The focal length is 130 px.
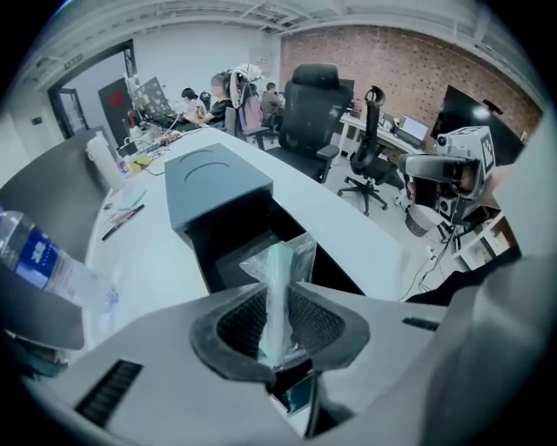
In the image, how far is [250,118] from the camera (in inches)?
44.42

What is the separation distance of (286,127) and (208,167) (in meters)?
1.028

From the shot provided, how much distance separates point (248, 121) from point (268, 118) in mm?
1697

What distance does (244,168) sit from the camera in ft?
0.680

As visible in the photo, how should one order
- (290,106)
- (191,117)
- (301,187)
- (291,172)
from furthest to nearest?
(290,106), (191,117), (291,172), (301,187)

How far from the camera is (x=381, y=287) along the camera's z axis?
0.159 meters

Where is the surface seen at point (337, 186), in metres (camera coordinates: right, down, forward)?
(0.812, -0.472, 1.668)

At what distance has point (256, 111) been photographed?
3.681 feet

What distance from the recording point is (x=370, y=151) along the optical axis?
38.00 inches

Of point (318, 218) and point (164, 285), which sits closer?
point (164, 285)

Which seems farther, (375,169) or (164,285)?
(375,169)

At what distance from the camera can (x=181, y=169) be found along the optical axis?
0.684 feet

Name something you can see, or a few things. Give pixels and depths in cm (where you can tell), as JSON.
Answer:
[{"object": "small package", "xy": [281, 270]}, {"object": "open drawer", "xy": [236, 243], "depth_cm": 21.3}]

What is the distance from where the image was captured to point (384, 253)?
0.194 m

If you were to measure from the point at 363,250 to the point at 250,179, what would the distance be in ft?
0.719

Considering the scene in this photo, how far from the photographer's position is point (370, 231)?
0.224 metres

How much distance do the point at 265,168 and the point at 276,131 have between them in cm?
298.6

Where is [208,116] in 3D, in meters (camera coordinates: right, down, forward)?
(-0.625, -0.949, 0.909)
